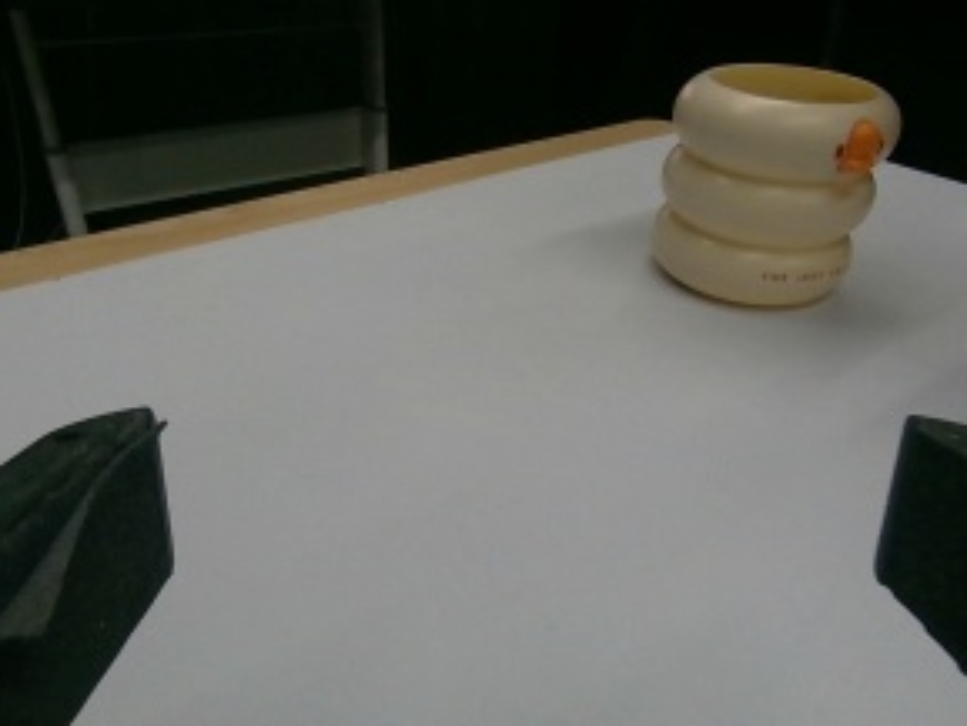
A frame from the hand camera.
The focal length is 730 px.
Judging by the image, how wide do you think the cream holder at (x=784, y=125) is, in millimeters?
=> I'd put it at 97 mm.
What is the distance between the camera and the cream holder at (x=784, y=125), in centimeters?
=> Roughly 31.1 cm.
